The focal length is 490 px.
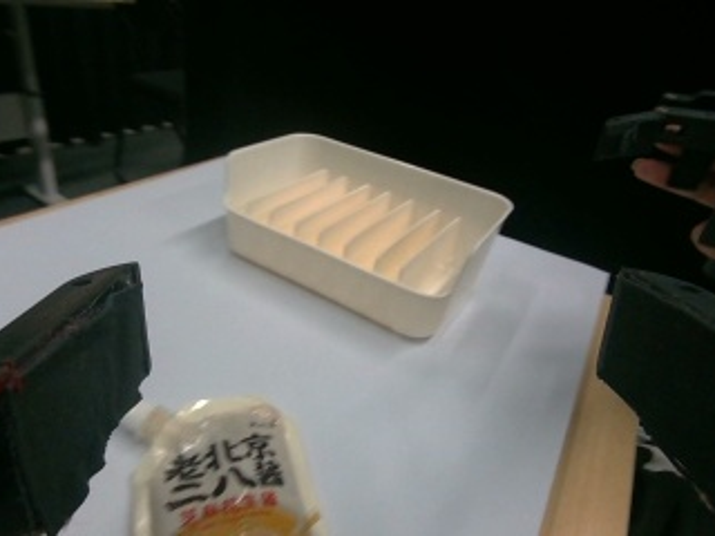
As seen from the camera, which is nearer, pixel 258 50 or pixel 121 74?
pixel 258 50

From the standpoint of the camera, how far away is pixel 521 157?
33.92 inches

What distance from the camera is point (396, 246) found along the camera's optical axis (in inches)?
15.50

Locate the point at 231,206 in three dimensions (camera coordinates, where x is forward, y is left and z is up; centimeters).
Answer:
(42.5, 11.2, 5.4)

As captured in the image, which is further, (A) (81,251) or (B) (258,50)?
(B) (258,50)

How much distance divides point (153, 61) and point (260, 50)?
4.636 feet

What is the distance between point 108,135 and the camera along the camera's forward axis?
2.32m

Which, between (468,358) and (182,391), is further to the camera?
(468,358)

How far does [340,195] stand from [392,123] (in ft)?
1.91

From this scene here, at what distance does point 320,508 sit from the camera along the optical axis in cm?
25.7

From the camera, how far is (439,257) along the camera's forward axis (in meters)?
0.45

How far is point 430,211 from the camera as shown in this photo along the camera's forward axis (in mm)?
472

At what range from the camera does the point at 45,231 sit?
0.44 meters

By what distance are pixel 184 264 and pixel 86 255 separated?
8.6cm

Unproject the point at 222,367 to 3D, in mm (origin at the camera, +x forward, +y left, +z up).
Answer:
(331, 94, -69)

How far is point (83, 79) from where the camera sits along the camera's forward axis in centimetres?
211.9

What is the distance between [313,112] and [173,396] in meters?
0.99
